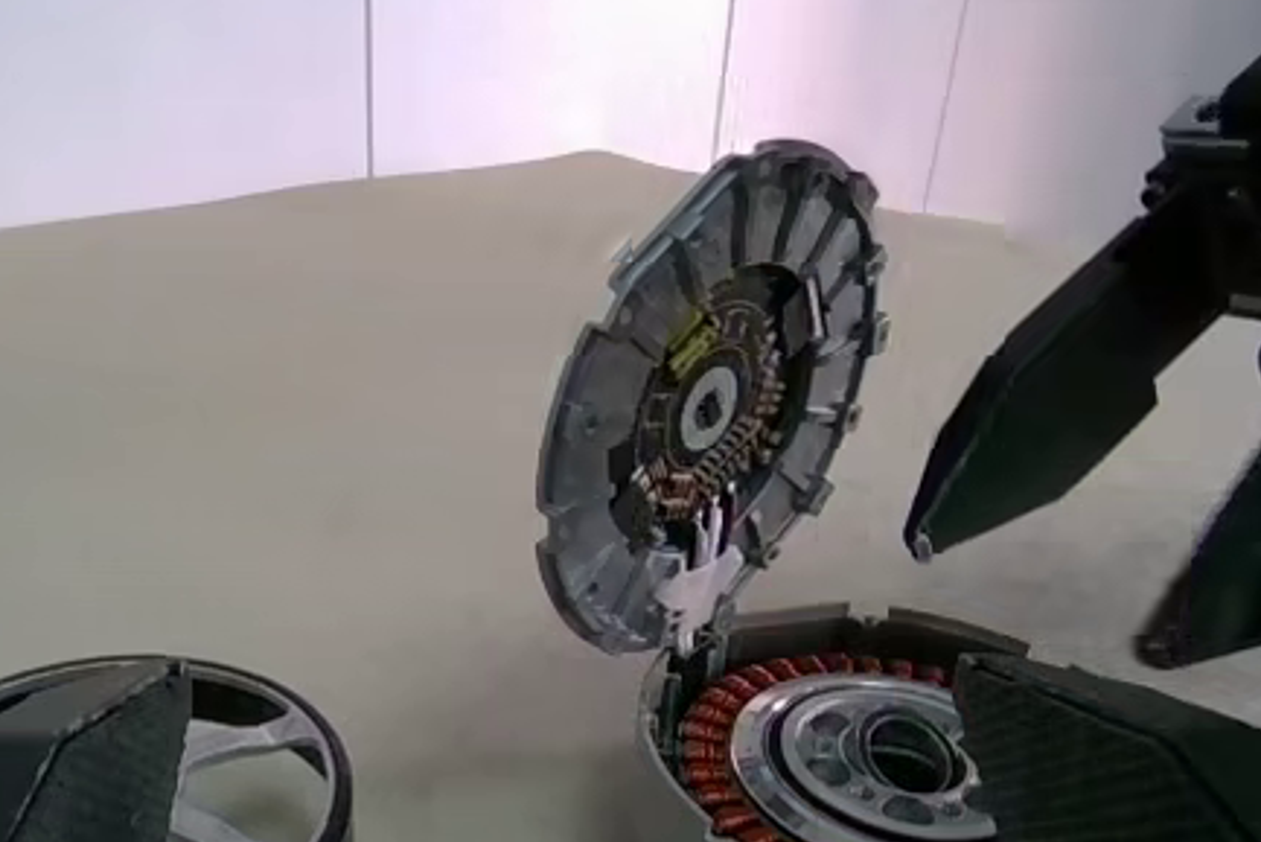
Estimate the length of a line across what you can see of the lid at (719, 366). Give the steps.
Actual size ≈ 9.0 cm
Edges: (614, 650), (801, 145)
Apparent size = √((801 - 614)² + (650 - 145)²) = 539 px
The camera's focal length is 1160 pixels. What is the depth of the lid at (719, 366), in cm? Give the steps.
Depth = focal length · actual size / apparent size = 1160 · 9.0 / 539 = 19.4 cm
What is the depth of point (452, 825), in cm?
22.8
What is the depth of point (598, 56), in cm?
87.6
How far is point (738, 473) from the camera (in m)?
0.209
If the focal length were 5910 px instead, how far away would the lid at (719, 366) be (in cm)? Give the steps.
Depth = focal length · actual size / apparent size = 5910 · 9.0 / 539 = 98.7 cm
